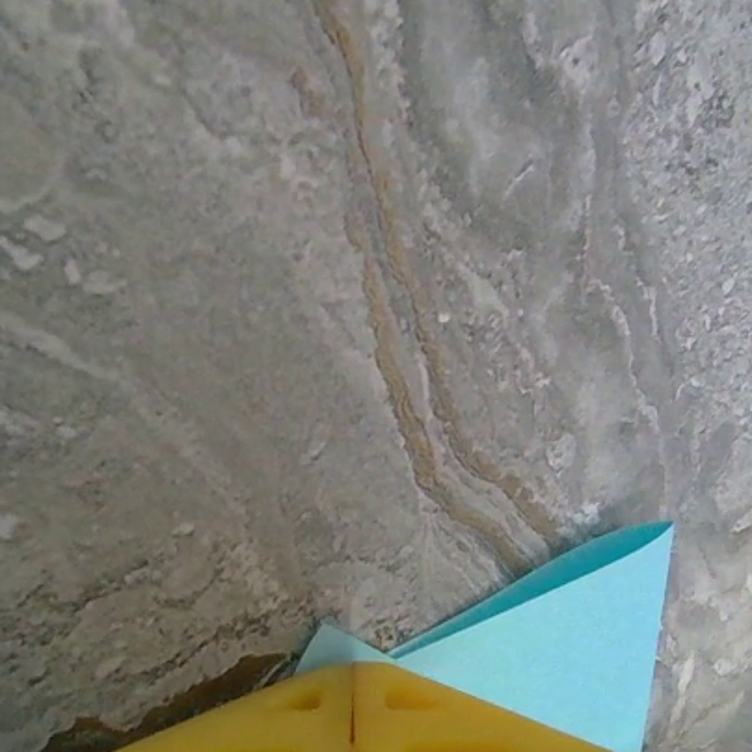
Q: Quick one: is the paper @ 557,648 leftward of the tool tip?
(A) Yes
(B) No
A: (B) No
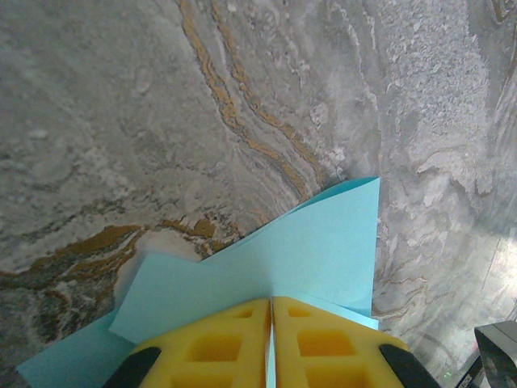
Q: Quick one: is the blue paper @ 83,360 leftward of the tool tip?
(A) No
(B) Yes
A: (B) Yes
